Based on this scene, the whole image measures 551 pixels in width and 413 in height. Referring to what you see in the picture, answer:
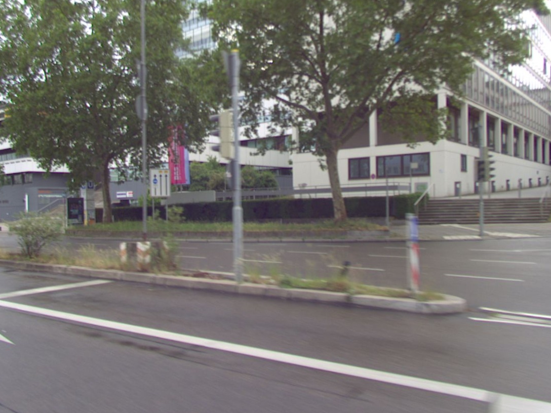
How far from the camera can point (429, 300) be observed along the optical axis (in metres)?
8.36

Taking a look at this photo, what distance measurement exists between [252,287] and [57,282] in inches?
221

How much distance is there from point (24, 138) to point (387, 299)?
105 ft

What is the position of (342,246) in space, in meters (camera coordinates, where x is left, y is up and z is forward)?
(-2.96, -1.73, 23.17)

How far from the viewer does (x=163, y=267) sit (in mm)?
11129

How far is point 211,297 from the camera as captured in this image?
30.7 ft

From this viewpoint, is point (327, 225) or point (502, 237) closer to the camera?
point (502, 237)

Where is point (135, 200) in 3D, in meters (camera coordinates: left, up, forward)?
(16.39, 0.68, 57.68)

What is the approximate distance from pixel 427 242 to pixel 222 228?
11193mm

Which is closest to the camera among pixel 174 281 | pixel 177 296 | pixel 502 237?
pixel 177 296

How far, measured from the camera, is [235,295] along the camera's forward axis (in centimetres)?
912

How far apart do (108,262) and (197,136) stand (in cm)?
2259

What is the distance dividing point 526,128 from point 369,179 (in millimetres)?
28814

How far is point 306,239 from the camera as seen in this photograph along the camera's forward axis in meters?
24.2

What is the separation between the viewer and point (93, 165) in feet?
112

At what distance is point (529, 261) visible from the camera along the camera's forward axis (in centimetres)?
1466

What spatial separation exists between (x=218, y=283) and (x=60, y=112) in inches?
1036

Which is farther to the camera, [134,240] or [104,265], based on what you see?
[134,240]

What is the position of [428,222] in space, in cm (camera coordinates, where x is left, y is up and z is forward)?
(-831, -88, 2885)

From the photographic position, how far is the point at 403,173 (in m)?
37.9

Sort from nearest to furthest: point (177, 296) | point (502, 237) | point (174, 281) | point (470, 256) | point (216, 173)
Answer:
point (177, 296) < point (174, 281) < point (470, 256) < point (502, 237) < point (216, 173)

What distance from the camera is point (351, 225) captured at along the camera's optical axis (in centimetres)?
2522

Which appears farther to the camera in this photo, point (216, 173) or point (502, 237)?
point (216, 173)
